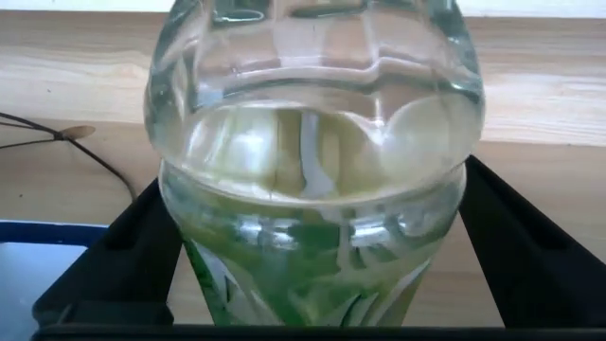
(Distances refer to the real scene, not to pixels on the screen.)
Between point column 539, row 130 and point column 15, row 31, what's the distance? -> roughly 0.714 m
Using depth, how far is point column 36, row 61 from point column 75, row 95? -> roughly 0.063 m
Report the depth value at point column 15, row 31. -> roughly 0.419 m
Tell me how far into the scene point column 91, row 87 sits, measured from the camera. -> roughly 0.450 m
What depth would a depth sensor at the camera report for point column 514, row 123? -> roughly 0.393 m
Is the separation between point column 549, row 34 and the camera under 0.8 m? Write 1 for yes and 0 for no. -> 1
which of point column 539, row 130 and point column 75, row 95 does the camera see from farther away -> point column 75, row 95
